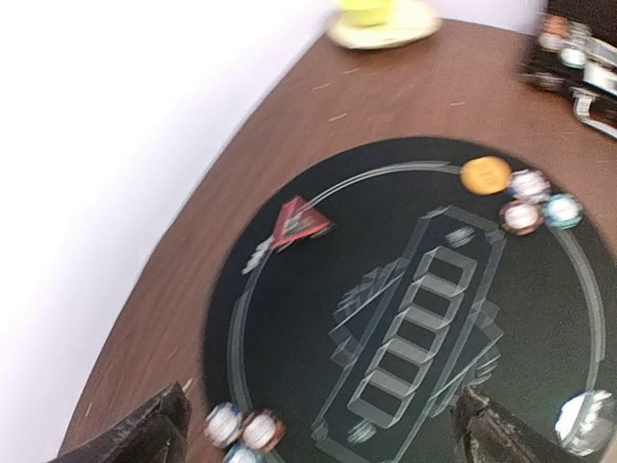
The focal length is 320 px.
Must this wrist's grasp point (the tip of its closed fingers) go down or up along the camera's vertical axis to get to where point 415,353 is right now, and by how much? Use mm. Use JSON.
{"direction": "down", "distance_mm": 54}

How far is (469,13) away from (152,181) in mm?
676

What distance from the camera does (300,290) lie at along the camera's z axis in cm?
35.1

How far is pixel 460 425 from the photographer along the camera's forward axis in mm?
86

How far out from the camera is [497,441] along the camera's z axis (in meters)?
0.063

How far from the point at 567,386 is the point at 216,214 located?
0.469 meters

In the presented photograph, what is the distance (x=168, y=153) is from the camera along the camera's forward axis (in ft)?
1.394

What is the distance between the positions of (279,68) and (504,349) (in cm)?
56.0

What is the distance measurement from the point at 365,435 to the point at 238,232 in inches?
11.16

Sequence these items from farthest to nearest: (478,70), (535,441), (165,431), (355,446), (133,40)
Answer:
(478,70)
(133,40)
(355,446)
(165,431)
(535,441)

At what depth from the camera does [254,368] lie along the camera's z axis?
0.328 metres

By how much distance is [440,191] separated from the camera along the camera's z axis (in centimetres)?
34.9

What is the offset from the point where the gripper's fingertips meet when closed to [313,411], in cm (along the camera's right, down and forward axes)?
(-0.4, 11.5, 19.9)

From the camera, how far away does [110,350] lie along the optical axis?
1.320ft

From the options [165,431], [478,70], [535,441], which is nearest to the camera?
[535,441]

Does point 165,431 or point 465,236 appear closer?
point 165,431

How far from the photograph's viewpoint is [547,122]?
343 millimetres

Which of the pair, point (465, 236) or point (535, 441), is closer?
point (535, 441)

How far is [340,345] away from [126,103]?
0.387 metres

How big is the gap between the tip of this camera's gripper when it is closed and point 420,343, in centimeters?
22.5

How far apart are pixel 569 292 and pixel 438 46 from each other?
17.13 inches

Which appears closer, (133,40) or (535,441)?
(535,441)

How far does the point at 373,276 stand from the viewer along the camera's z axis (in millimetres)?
334

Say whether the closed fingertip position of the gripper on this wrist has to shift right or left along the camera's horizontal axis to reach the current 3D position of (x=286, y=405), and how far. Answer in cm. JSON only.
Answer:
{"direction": "left", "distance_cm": 3.2}

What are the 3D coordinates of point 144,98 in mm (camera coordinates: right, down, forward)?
(-227, -187, 358)

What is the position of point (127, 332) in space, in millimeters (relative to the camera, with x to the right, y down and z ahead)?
(-275, 132, 405)

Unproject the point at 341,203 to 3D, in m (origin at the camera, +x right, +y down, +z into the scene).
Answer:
(0.029, -0.045, 0.382)
